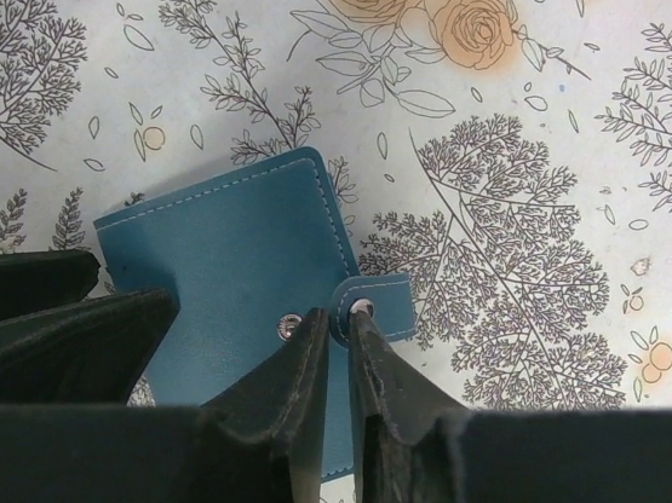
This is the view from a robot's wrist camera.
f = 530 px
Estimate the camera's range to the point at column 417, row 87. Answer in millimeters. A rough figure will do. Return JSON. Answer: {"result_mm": 180}
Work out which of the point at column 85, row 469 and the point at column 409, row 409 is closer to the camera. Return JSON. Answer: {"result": "point at column 85, row 469"}
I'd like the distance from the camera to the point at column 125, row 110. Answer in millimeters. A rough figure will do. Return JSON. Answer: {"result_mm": 172}
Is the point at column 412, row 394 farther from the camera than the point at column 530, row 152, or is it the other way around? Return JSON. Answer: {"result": "point at column 530, row 152"}
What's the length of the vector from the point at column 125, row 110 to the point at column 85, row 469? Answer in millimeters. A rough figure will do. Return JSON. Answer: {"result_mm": 162}
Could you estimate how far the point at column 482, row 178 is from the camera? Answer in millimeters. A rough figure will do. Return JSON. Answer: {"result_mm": 185}
